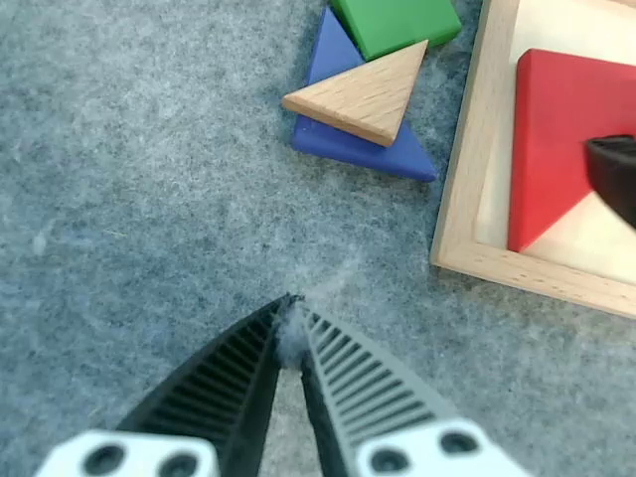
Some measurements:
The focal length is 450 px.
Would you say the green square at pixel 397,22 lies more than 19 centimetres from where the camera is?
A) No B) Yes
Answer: A
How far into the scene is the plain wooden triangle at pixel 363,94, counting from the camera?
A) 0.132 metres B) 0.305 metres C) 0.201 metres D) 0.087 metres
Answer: A
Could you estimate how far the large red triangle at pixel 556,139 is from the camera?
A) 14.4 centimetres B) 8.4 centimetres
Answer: A
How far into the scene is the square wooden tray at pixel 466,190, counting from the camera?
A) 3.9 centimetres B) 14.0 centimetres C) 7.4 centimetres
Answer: B
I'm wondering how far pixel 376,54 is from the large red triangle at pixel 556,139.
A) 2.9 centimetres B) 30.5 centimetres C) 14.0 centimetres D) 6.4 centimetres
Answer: D
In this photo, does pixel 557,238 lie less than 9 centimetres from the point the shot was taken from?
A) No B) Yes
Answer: A
